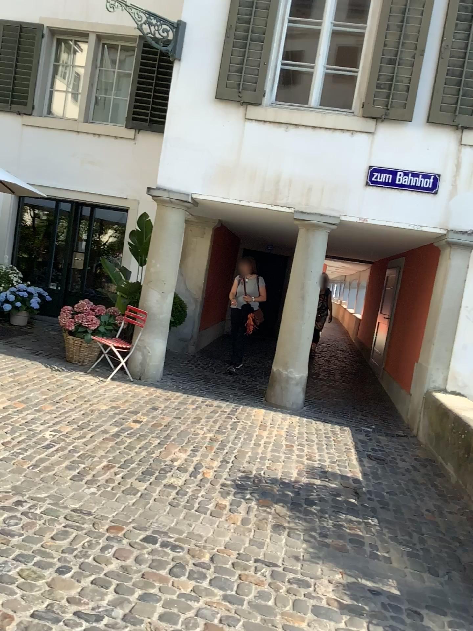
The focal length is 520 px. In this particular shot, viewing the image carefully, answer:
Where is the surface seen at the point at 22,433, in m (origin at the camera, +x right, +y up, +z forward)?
(-1.60, -0.89, 3.90)

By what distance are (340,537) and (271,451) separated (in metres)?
1.38

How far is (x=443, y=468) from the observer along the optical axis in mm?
4828

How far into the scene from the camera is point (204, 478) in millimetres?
3721

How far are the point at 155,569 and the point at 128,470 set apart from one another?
3.75ft

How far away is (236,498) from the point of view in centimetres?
350

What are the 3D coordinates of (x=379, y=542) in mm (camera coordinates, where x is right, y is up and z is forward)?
(880, -1417, 3254)

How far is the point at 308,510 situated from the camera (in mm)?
3508

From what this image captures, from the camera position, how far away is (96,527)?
276cm

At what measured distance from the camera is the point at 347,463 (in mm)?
4562

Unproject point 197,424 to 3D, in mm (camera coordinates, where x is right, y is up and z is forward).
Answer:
(-380, -1036, 4930)

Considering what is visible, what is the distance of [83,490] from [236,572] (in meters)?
1.10

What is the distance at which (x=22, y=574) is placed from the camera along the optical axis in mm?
2283

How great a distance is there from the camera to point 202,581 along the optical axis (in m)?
2.47

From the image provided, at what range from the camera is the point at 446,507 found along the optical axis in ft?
13.2
